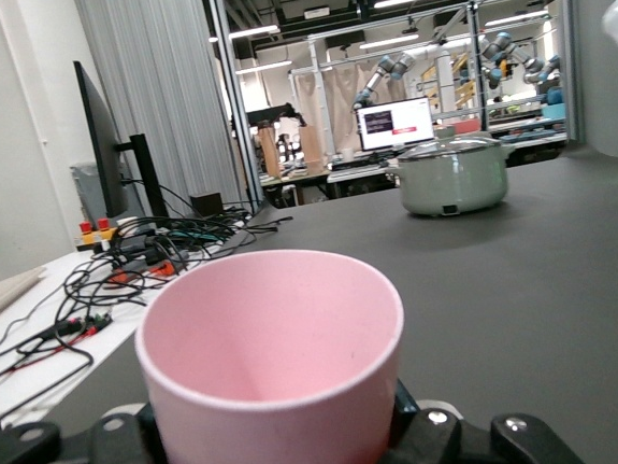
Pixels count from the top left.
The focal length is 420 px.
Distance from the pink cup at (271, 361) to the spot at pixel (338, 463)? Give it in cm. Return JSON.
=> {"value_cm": 6.0}
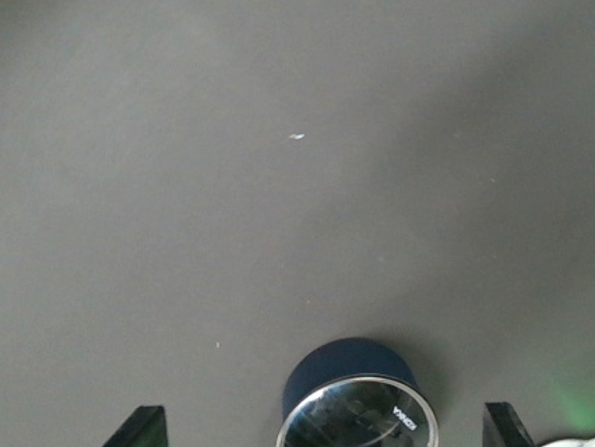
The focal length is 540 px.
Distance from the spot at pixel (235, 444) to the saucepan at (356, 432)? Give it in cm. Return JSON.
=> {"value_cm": 16.6}
